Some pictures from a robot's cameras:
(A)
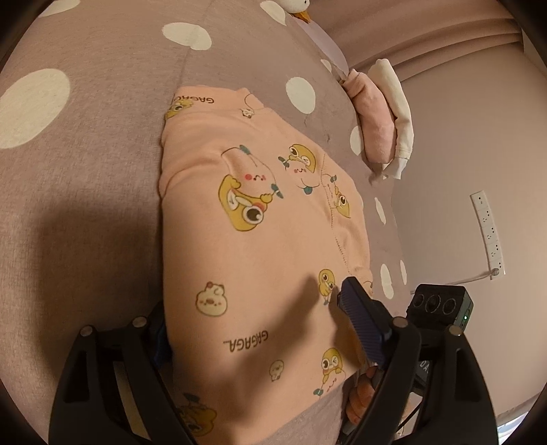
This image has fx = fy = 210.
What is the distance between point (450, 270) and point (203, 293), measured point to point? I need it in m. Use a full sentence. The estimated distance from point (203, 293) to point (450, 270) is 1.059 m.
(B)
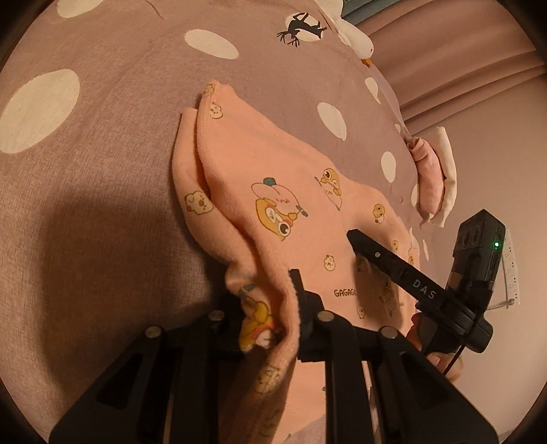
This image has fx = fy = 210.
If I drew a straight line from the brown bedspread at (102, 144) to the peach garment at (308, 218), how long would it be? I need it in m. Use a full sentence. The brown bedspread at (102, 144) and the peach garment at (308, 218) sit about 0.138 m from each other.
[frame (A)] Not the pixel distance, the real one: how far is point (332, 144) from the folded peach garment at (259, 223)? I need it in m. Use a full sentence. The 3D distance between point (332, 144) and the folded peach garment at (259, 223) comes to 0.271 m.
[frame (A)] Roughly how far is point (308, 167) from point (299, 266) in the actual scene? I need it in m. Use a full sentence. The segment joining point (308, 167) and point (299, 266) has a length of 0.091 m.
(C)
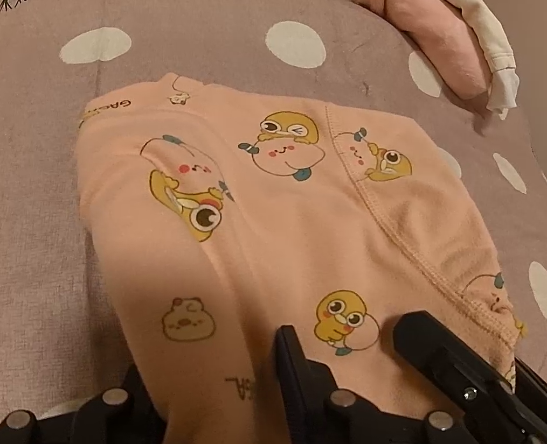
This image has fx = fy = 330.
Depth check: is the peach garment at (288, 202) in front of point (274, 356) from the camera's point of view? No.
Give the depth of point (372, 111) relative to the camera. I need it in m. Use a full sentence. The distance between the lens and point (372, 111) is 0.197 m.
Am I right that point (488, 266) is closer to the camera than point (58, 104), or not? Yes.
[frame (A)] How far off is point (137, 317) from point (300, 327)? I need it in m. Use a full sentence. Point (300, 327) and point (137, 317) sit about 0.094 m from each other.
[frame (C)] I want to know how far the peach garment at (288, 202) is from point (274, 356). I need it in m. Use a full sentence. The estimated distance from point (274, 356) to the peach garment at (288, 202) is 0.072 m.
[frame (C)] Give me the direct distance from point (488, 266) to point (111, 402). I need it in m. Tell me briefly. Straight-line distance, point (488, 266) to point (111, 402): 0.164 m.
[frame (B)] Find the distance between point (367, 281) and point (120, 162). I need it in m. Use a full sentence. Point (120, 162) lies at a distance from point (367, 281) of about 0.209 m.
